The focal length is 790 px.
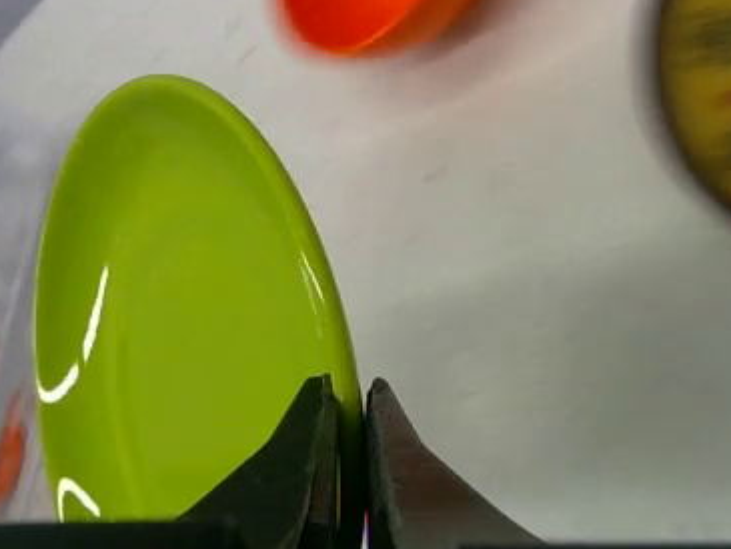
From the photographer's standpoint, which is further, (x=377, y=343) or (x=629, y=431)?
(x=377, y=343)

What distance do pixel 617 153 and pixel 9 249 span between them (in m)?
0.350

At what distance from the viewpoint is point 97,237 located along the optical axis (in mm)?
219

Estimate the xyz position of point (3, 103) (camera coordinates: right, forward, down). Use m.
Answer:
(-0.354, 0.761, -0.167)

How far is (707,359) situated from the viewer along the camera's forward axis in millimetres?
243

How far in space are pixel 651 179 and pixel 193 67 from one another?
0.329 metres

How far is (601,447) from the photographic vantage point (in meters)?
0.264

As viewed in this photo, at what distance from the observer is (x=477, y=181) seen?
32.0 cm

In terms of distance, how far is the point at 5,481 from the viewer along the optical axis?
59.8cm

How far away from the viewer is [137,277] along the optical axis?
0.213 m

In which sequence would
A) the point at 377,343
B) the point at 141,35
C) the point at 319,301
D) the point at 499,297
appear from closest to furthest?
the point at 319,301, the point at 499,297, the point at 377,343, the point at 141,35

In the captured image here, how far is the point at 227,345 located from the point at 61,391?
0.240 ft

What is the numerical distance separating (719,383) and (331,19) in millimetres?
217

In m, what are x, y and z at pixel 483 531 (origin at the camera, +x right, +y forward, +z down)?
(0.012, 0.079, 0.026)

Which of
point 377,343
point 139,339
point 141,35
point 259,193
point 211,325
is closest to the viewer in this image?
point 259,193

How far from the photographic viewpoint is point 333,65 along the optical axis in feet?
1.308

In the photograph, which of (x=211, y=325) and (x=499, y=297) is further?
(x=499, y=297)

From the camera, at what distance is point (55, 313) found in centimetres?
22.6

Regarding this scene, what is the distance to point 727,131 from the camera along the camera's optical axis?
240 mm

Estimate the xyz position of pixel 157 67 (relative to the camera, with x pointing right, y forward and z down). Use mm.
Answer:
(-143, 540, -142)

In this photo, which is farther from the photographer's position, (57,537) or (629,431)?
(629,431)

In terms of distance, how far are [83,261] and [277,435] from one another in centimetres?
13.0

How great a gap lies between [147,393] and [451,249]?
0.153 m
